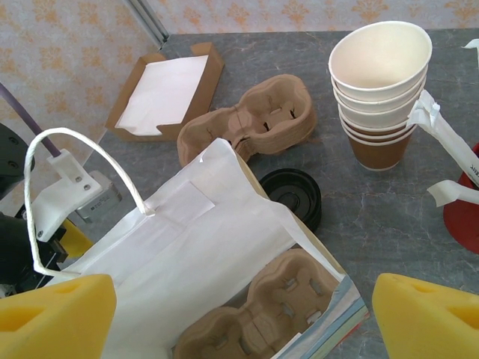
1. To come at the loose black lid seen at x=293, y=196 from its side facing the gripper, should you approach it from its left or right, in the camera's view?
left
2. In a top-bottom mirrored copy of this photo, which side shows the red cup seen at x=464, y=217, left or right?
right
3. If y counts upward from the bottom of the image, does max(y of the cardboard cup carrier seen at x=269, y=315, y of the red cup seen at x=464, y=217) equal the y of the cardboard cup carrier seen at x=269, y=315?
no
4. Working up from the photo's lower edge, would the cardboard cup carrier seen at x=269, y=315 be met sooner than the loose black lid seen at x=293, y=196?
yes
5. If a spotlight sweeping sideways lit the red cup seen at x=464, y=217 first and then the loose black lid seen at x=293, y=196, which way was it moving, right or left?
left
